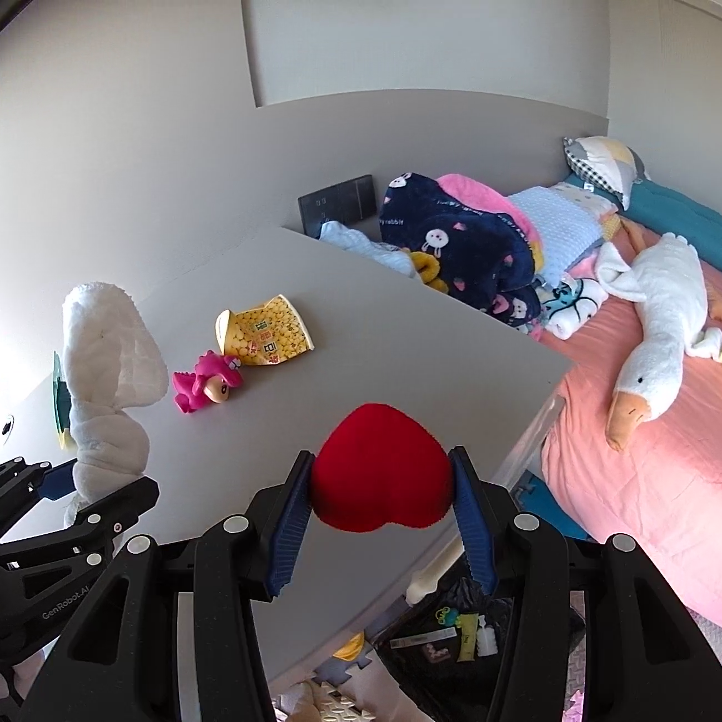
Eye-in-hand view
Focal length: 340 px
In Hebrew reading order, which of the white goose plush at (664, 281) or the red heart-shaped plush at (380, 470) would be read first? the white goose plush
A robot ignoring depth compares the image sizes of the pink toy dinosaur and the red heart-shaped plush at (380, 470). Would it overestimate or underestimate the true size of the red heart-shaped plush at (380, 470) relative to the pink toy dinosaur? overestimate
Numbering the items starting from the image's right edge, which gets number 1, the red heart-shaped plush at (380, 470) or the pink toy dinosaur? the red heart-shaped plush
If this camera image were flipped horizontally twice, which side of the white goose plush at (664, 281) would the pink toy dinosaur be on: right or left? left
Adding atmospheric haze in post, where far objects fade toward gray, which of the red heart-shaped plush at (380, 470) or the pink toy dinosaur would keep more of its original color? the red heart-shaped plush
